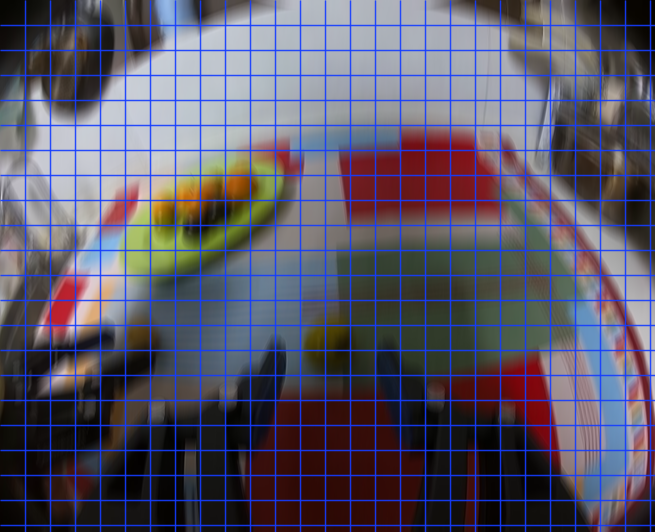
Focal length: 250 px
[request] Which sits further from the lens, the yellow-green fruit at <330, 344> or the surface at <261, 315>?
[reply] the surface at <261, 315>
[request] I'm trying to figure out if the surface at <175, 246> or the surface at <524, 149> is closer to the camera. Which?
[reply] the surface at <175, 246>
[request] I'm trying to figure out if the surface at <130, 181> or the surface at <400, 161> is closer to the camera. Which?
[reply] the surface at <400, 161>
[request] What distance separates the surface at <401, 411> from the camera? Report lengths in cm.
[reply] 7.5cm
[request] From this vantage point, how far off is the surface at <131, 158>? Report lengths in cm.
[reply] 31.3cm
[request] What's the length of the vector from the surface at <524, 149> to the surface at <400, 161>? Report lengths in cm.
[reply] 27.2cm
